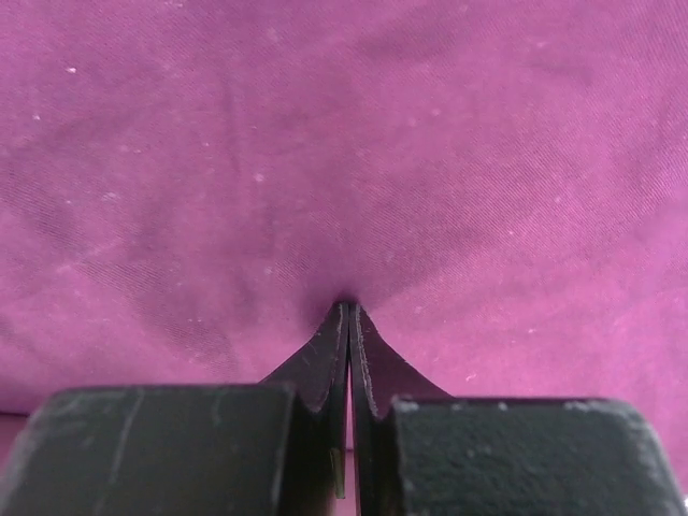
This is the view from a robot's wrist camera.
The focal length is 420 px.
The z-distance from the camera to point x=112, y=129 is 0.10 m.
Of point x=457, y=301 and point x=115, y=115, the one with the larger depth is point x=457, y=301.
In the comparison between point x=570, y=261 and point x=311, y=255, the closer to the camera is point x=311, y=255.
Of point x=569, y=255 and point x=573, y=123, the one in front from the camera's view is point x=573, y=123.
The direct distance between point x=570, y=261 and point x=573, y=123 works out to 0.06 m.
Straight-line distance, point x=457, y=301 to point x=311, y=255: 0.06 m.
